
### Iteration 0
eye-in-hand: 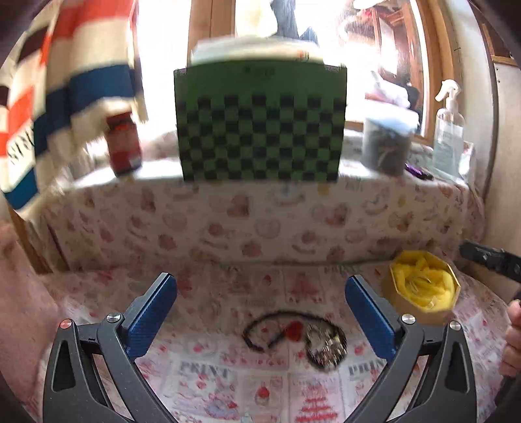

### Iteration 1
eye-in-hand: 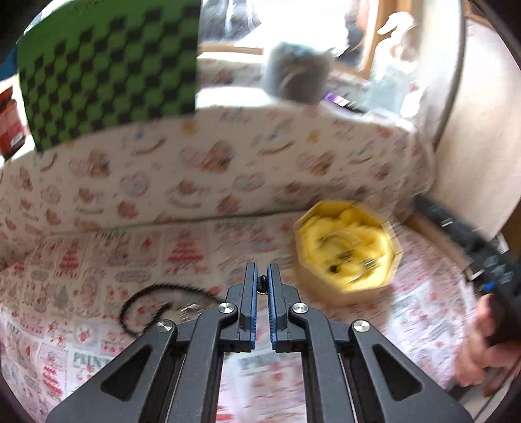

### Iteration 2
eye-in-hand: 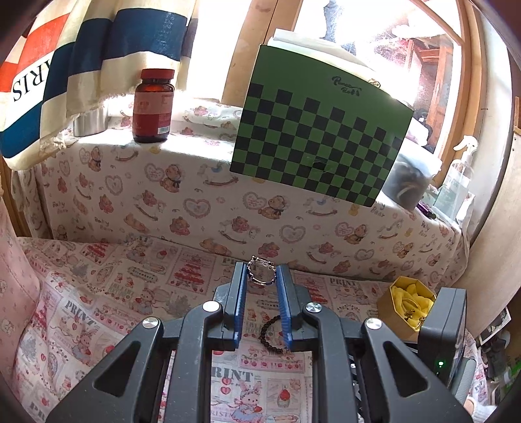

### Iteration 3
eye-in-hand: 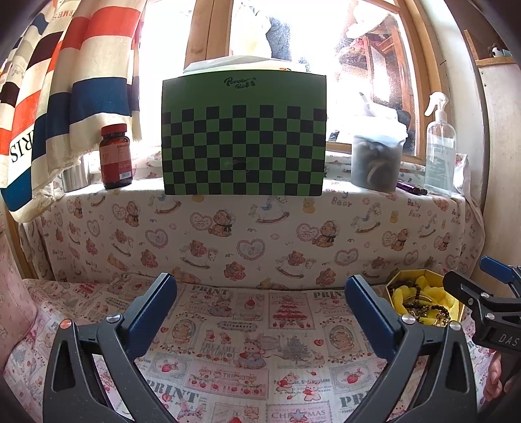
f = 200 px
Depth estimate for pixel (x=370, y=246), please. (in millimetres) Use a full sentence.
The range from the camera to pixel (x=370, y=246) is 250 millimeters.
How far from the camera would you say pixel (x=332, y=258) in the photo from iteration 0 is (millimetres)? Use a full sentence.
The camera sees pixel (x=332, y=258) in the photo from iteration 0 at a depth of 300 millimeters.
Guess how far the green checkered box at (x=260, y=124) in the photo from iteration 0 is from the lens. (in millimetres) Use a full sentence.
The range from the camera to the green checkered box at (x=260, y=124) in the photo from iteration 0 is 177 millimeters.
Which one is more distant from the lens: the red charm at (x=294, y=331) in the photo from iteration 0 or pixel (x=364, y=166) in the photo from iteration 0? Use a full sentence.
Between the red charm at (x=294, y=331) in the photo from iteration 0 and pixel (x=364, y=166) in the photo from iteration 0, the more distant from the lens is pixel (x=364, y=166) in the photo from iteration 0.
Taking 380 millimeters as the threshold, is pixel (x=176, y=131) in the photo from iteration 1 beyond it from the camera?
no
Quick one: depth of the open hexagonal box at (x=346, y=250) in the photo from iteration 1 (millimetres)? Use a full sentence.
The distance from the camera to the open hexagonal box at (x=346, y=250) in the photo from iteration 1 is 216 millimeters.
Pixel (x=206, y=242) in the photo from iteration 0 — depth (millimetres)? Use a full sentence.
The distance from the camera to pixel (x=206, y=242) in the photo from iteration 0 is 285 millimeters.
